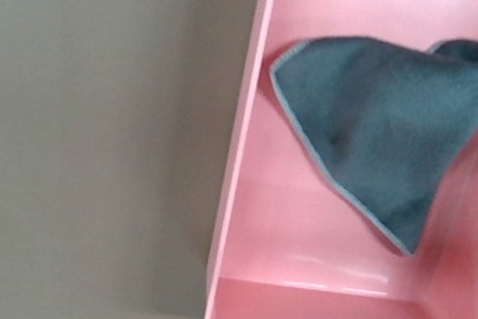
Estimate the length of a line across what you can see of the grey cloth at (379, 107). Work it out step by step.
Actual size ≈ 17.8 cm
Endpoints: (285, 53), (458, 152)
Size in the image = √((458 - 285)² + (152 - 53)²) = 199 px
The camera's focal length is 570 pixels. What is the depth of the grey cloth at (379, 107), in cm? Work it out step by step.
Depth = focal length · actual size / size in the image = 570 · 17.8 / 199 = 51.0 cm
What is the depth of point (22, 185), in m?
0.51
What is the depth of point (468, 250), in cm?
51.1
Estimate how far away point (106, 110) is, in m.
0.49
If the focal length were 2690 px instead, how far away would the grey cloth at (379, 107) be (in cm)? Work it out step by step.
Depth = focal length · actual size / size in the image = 2690 · 17.8 / 199 = 240.6 cm
